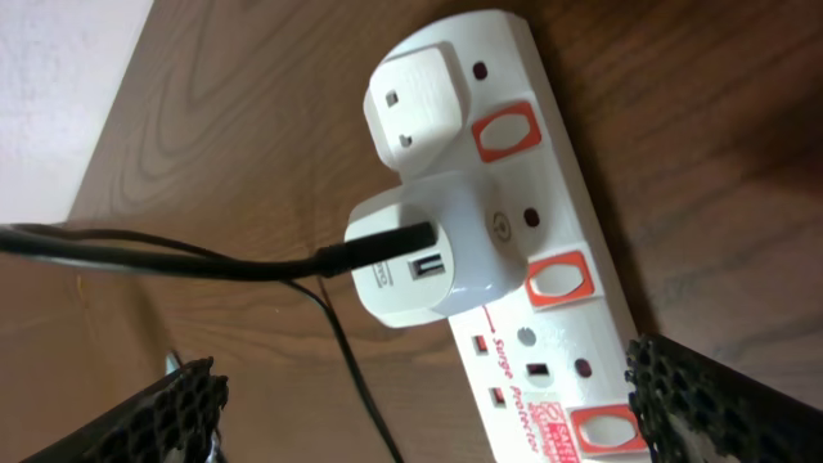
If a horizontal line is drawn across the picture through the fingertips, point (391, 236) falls above it.
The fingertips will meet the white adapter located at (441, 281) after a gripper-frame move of 1.1 cm to the right, 0.2 cm up and 4.0 cm forward.
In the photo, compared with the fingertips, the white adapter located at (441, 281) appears higher.
